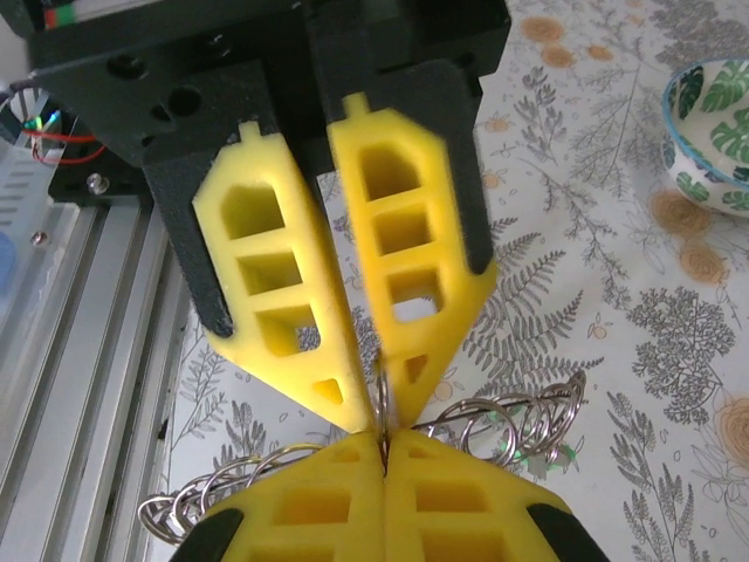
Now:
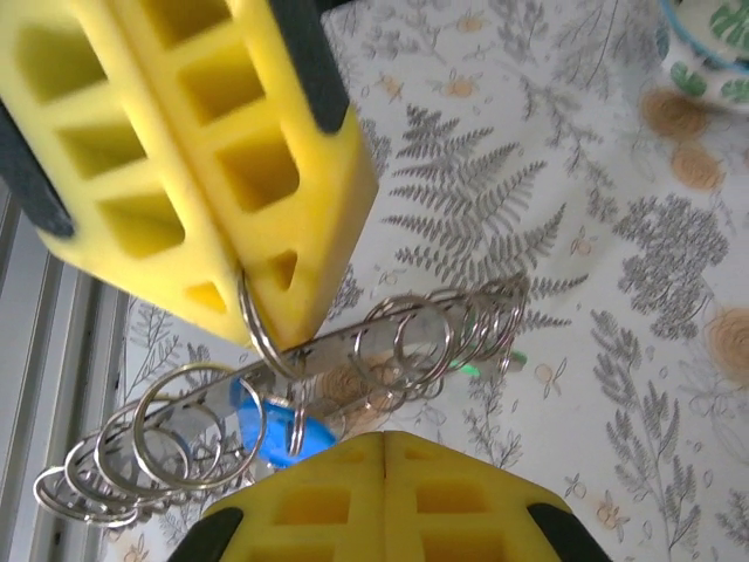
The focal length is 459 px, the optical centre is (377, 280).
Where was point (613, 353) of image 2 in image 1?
[628, 433]
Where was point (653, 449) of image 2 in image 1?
[669, 531]
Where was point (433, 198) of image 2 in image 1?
hidden
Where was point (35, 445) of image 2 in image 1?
[83, 488]
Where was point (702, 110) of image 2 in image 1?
[707, 212]
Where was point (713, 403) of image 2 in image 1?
[725, 489]
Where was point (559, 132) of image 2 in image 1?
[577, 225]
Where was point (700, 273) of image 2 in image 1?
[708, 362]
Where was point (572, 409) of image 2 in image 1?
[590, 486]
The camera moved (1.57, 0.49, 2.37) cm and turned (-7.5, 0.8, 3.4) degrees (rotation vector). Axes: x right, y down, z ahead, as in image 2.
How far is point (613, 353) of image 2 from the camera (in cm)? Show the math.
In image 1: (628, 433)
Lens distortion: small
Corrected for the turn = (628, 433) rotated by (7.5, -0.8, -3.4) degrees = (619, 354)
Parallax in x = 619 - 613 = 6 px, too small to triangulate
Estimated depth ≈ 22.2 cm
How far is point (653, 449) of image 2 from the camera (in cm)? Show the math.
In image 1: (669, 531)
Lens distortion: small
Corrected for the turn = (669, 531) rotated by (7.5, -0.8, -3.4) degrees = (656, 440)
Parallax in y = 440 - 449 = -9 px, too small to triangulate
Estimated depth ≈ 20.5 cm
